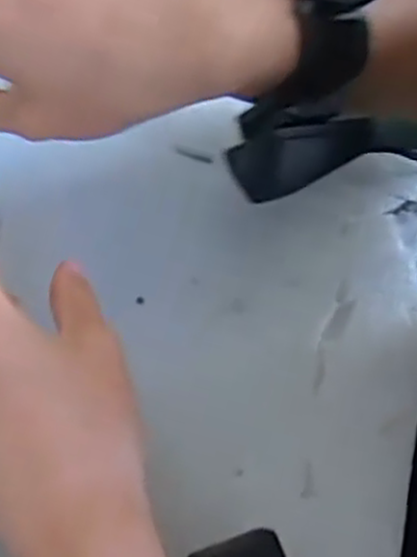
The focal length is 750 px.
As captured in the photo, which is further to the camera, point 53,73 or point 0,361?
point 53,73

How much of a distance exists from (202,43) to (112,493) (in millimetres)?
168

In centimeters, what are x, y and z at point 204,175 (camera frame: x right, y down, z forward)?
(-0.2, -5.3, 38.9)

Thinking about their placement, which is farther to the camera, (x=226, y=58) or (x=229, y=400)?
(x=229, y=400)

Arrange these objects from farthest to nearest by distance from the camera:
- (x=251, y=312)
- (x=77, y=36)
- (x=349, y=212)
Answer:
(x=349, y=212) → (x=251, y=312) → (x=77, y=36)

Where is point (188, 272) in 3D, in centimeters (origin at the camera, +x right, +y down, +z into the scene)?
(-1.0, -0.3, 35.8)

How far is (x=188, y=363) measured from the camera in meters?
0.334

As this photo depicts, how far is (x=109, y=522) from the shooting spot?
0.731 feet

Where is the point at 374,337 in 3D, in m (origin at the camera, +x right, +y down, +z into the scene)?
(0.073, 0.027, 0.354)

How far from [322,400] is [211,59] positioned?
150 mm

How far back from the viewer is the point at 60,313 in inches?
10.86

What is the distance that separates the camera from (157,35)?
283mm

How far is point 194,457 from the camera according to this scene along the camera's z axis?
1.017 feet

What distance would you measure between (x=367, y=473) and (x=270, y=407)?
46mm

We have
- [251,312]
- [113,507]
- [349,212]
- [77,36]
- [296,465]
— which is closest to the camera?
[113,507]

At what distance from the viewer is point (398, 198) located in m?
0.411

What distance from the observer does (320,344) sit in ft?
1.145

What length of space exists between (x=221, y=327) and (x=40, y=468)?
140 mm

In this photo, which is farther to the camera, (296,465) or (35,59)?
(296,465)

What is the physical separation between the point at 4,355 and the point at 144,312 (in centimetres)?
11.4

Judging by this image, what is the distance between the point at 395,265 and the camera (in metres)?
0.381

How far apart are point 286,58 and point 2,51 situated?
0.366ft

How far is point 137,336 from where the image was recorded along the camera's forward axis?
33.7 cm
